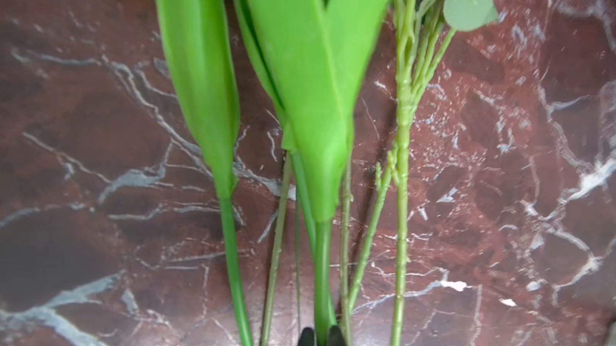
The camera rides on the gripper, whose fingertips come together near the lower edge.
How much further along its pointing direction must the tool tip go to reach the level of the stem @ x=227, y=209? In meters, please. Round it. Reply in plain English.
In the gripper's forward direction, the gap from the tips to the stem @ x=227, y=209 measures 0.03m.

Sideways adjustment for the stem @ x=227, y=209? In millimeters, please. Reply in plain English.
The left-right offset of the stem @ x=227, y=209 with respect to the end effector is 40mm left.

